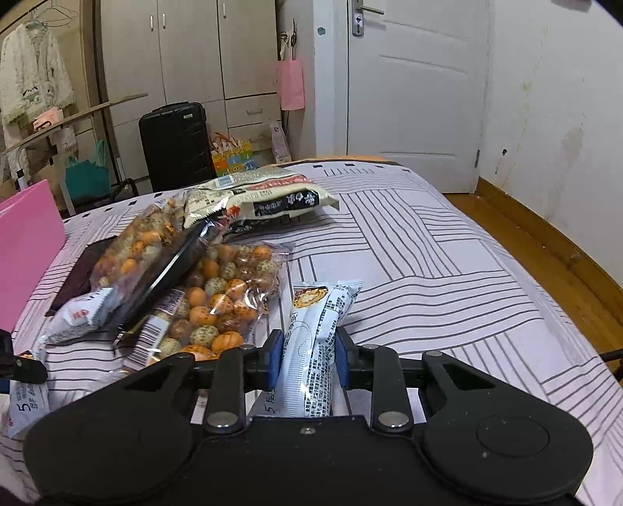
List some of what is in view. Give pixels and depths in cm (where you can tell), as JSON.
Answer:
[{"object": "black suitcase", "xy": [175, 144], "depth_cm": 128.9}, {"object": "red label", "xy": [293, 180], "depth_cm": 29.4}, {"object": "wooden floor", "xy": [565, 265]}, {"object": "white door", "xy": [417, 90], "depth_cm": 107.5}]

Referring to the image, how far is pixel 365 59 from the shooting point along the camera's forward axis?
38.03 inches

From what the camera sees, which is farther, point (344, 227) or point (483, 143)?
point (483, 143)

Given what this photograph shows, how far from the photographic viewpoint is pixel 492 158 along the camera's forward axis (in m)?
1.255

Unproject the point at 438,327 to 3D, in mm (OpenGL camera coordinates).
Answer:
(94, -40, -192)

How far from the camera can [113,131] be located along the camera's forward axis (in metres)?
1.236

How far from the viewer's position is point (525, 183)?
3.598ft

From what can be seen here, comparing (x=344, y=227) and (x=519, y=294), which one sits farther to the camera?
(x=344, y=227)

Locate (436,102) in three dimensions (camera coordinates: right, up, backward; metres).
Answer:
(0.616, 0.805, -1.123)

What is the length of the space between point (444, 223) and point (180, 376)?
31.6 centimetres

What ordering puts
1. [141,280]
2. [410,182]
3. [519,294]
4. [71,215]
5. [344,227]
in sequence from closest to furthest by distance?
[141,280] < [519,294] < [344,227] < [410,182] < [71,215]

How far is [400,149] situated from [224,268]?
1.290m

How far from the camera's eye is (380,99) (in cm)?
108.9

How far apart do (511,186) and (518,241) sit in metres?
0.323

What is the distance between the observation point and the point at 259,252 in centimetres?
23.2

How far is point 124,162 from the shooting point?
136.7 cm

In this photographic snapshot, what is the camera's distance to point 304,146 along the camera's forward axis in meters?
1.342

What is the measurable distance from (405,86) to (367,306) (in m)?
1.267
